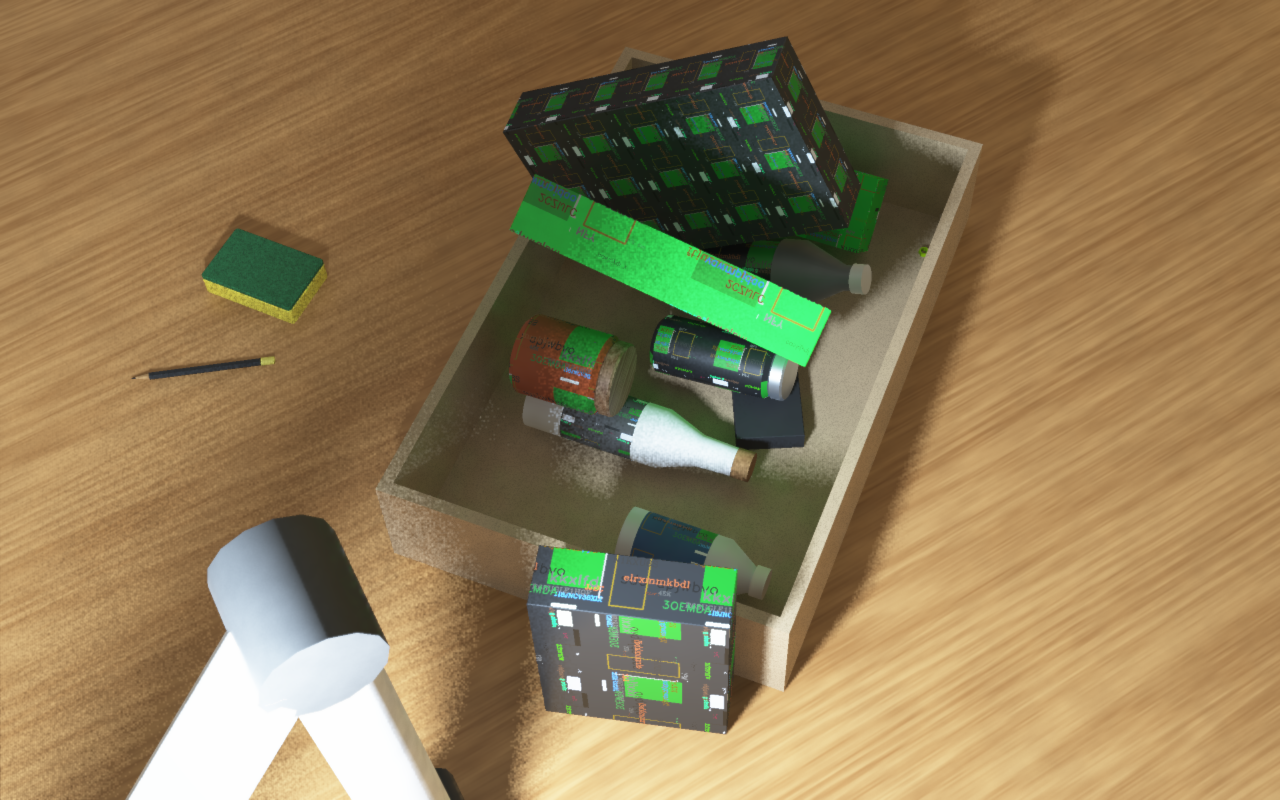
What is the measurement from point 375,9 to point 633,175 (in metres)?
0.566

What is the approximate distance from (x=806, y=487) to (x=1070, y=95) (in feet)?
2.016

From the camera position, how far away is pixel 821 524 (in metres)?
1.570

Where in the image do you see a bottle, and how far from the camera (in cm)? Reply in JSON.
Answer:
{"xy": [642, 436], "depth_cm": 170.3}

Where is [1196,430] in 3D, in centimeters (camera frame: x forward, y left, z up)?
(175.5, -55.6, -3.0)

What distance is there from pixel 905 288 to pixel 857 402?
0.513 ft

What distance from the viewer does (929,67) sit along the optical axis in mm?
2041

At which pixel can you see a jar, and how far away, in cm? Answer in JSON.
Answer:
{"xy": [572, 366], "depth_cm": 165.1}

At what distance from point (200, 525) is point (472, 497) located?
0.268 meters

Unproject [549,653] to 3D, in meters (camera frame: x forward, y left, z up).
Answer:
(1.501, 0.077, -0.217)

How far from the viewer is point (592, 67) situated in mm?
2057

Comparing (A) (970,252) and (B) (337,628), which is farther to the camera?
(A) (970,252)

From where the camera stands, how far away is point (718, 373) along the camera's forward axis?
173.4 centimetres

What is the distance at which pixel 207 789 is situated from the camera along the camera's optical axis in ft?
3.389

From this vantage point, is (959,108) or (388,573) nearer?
(388,573)

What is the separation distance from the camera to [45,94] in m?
2.057

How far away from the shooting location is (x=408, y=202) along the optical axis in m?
1.950

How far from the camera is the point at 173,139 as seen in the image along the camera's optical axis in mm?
2012
